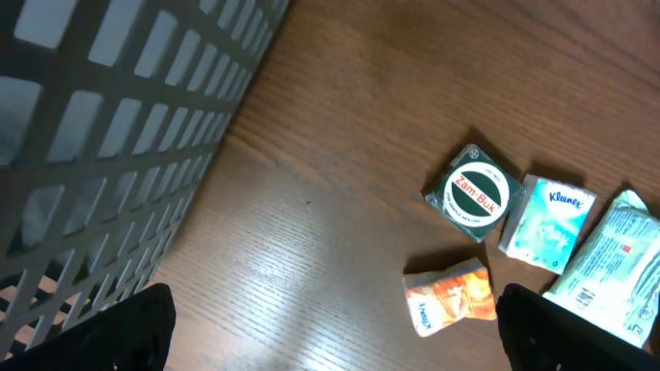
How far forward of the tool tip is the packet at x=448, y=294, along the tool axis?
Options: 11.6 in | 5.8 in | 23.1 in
5.8 in
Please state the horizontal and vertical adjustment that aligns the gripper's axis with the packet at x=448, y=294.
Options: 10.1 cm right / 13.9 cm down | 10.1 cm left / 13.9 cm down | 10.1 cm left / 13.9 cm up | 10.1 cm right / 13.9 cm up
10.1 cm right / 13.9 cm down
